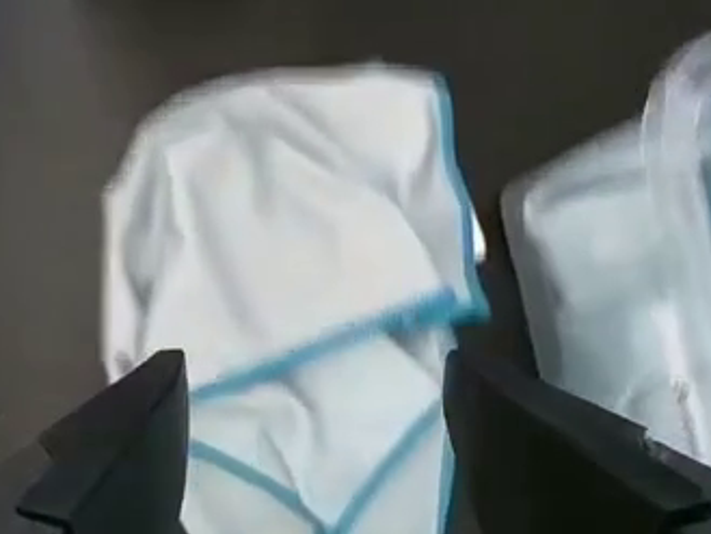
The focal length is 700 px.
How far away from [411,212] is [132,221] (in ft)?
0.412

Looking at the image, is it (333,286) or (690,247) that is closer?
(690,247)

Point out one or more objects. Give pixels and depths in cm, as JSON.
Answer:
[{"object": "light blue towel", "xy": [294, 329], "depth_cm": 30.6}]

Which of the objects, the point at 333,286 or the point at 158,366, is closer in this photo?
the point at 158,366

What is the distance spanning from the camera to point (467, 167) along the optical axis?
14.30 inches

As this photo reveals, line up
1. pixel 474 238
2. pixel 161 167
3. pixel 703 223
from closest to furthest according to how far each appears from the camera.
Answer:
pixel 703 223 < pixel 161 167 < pixel 474 238

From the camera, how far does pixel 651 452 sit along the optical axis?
7.6 cm

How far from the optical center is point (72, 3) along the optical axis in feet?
1.024

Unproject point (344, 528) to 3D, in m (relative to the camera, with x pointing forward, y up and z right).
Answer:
(0.312, -0.116, -0.005)

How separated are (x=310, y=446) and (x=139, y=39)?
0.204 metres

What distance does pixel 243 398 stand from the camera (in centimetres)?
30.4

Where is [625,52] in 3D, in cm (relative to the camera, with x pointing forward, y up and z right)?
(39.1, 11.3, 14.0)

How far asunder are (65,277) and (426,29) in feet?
0.707

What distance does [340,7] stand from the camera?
0.349m

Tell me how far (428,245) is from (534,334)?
7.2 centimetres

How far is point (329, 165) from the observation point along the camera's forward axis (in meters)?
0.307

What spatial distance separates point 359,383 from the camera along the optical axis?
31.8cm

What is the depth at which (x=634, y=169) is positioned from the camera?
0.324 meters
